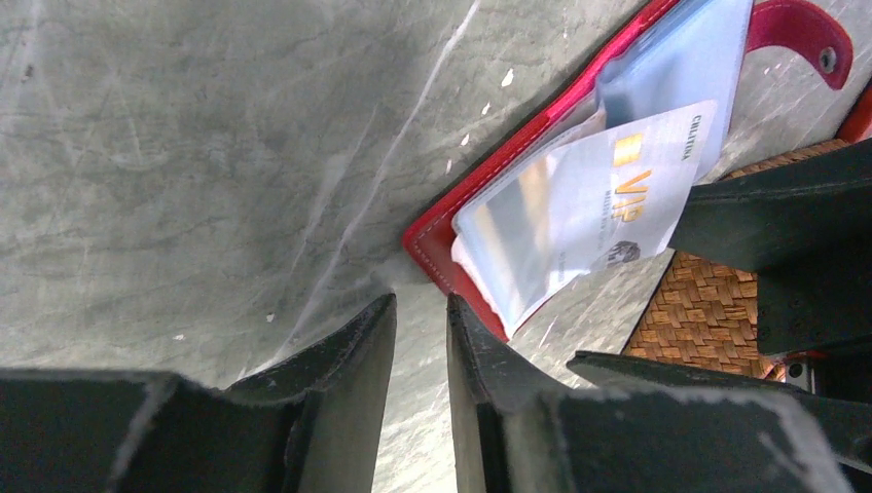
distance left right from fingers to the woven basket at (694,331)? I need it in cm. right 17.4
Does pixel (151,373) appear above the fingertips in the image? no
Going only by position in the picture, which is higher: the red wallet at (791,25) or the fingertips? the red wallet at (791,25)
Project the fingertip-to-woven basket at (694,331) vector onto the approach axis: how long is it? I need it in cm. 6.0
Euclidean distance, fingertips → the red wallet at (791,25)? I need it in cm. 17.2
